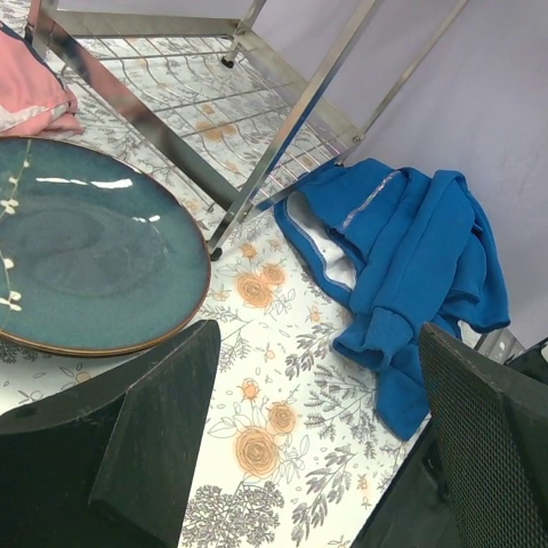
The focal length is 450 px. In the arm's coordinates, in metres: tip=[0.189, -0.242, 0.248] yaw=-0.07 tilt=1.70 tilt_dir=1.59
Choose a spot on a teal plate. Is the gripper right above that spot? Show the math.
Teal plate: at (86, 262)
Spot straight below the gripper: (104, 535)
Gap right in the picture ≈ -0.089 m
Gap up in the picture ≈ 0.177 m
Picture right, in the arm's axes = (cos(yaw), sin(yaw)) = (cos(-0.07), sin(-0.07)) = (0.998, -0.070)
Picture up, in the arm's axes = (-sin(yaw), cos(yaw)) = (0.070, 0.998)
Move = gap right × picture right + gap up × picture up = -0.089 × (0.998, -0.070) + 0.177 × (0.070, 0.998) = (-0.076, 0.183) m
Goal = tip + move = (0.189, -0.242) + (-0.076, 0.183) = (0.113, -0.059) m
Length of the move = √((-0.076)² + 0.183²) = 0.198 m
Lined up (within 0.02 m)? 0.198 ≥ 0.02, so no
